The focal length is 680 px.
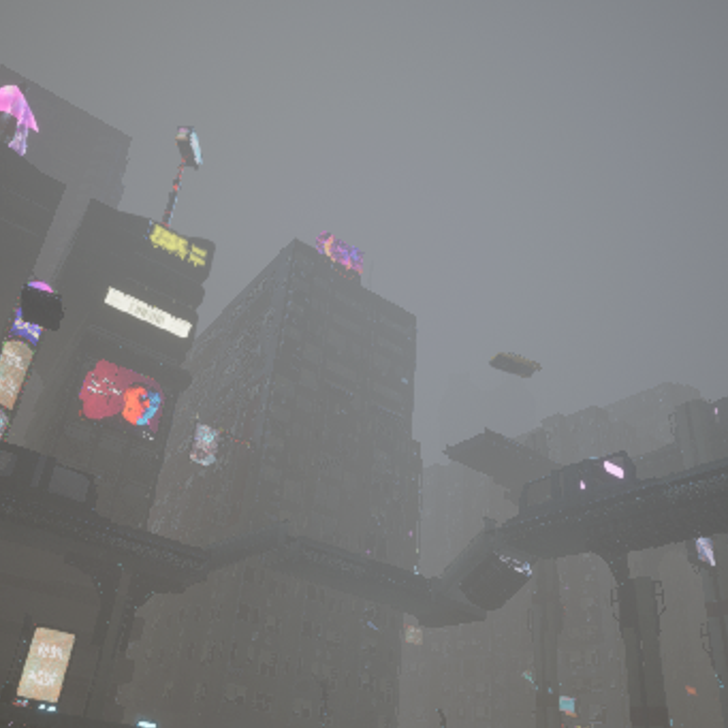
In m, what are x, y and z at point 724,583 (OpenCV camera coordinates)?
(26.24, 16.54, 52.22)

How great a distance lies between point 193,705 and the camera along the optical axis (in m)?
49.4

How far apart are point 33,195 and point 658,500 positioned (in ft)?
172

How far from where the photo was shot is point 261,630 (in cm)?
5142

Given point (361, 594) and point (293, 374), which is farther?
point (293, 374)

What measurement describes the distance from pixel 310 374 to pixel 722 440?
36.2 m

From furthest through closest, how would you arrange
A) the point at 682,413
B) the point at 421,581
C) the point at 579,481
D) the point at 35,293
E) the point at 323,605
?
the point at 682,413
the point at 323,605
the point at 421,581
the point at 579,481
the point at 35,293

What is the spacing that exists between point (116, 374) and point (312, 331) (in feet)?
76.7

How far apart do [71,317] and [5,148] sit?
47.9ft

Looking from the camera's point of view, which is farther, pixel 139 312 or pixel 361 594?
pixel 139 312

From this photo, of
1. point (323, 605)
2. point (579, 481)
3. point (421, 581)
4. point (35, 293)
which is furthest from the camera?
point (323, 605)

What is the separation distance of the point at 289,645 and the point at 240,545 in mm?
14495

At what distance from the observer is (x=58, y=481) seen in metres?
48.1

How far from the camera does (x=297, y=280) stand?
69.8 meters

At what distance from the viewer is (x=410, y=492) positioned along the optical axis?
69.6m

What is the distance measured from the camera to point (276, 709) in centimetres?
5042

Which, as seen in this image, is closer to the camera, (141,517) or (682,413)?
(141,517)

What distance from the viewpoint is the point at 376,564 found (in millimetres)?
49632

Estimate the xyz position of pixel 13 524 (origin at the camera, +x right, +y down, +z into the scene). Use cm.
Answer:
(-1980, 905, 3587)

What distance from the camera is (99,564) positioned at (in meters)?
39.9

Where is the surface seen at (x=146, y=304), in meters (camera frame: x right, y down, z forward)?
(-18.96, -4.91, 57.48)

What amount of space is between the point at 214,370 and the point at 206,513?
59.5 ft

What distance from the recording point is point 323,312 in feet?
237
